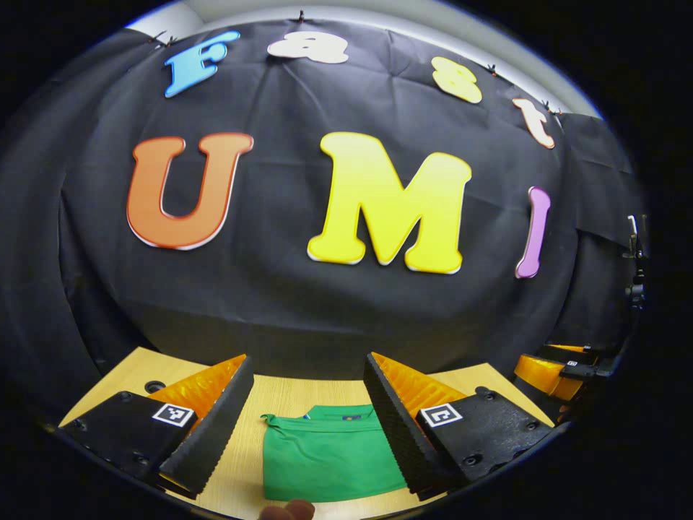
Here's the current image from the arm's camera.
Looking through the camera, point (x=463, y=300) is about 493 mm away.
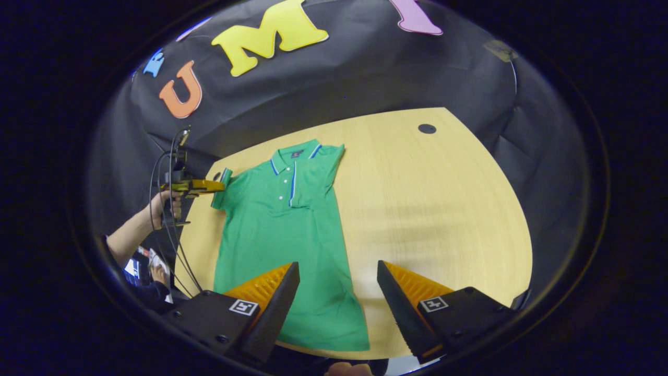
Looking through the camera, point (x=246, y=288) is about 86 mm away.
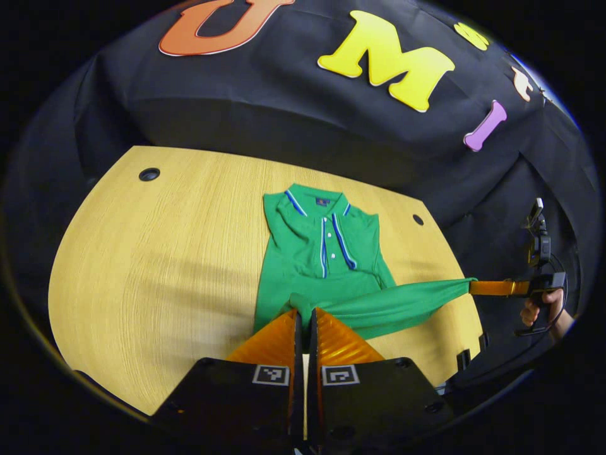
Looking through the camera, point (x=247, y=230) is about 369 mm away.
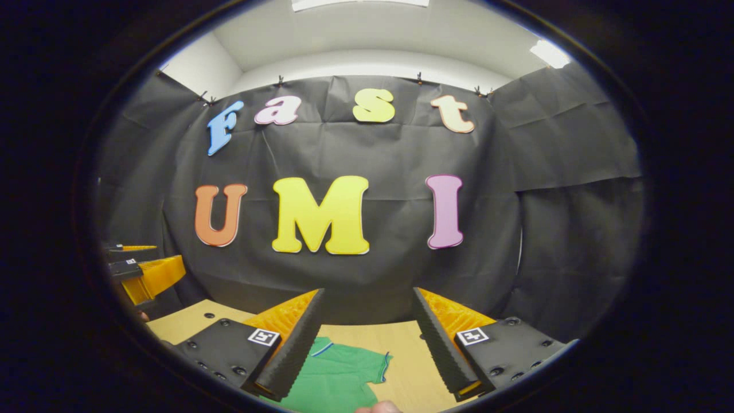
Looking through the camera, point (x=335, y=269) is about 594 mm away.
